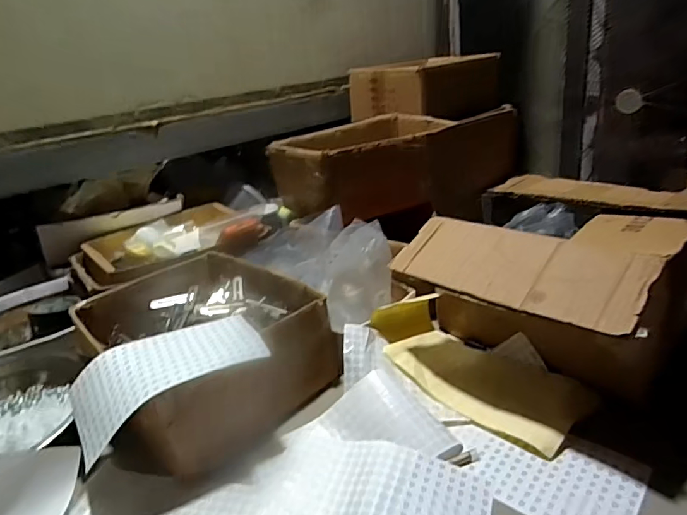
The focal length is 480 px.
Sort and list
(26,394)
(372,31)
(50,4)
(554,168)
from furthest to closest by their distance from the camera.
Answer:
(554,168), (372,31), (50,4), (26,394)

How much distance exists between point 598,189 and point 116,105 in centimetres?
82.7

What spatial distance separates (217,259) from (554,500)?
60.1 centimetres

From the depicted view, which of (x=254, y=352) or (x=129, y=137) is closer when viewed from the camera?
(x=254, y=352)

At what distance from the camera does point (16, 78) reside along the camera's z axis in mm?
782

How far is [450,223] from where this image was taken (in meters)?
0.639

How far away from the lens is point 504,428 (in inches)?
21.58

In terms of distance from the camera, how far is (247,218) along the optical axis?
0.890m

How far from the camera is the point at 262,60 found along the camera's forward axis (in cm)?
105.5

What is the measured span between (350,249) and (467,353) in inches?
8.47

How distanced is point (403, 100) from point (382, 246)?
491mm

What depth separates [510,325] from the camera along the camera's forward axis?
25.33 inches

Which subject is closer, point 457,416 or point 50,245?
point 457,416

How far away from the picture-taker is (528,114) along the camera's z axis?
2.220 meters

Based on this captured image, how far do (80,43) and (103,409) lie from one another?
0.653m

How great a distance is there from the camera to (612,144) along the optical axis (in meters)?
1.614

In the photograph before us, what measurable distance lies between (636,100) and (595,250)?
3.286 ft

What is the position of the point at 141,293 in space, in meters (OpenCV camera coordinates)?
(-0.319, 0.056, 0.757)

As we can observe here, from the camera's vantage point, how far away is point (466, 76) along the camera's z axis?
3.586ft

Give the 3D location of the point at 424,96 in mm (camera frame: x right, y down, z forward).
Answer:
(173, -344, 1028)

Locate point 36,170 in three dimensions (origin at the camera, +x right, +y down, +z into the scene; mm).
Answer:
(-550, -156, 855)

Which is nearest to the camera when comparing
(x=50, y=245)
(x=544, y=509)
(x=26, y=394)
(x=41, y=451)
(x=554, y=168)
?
(x=544, y=509)

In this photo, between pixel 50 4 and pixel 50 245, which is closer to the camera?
pixel 50 4
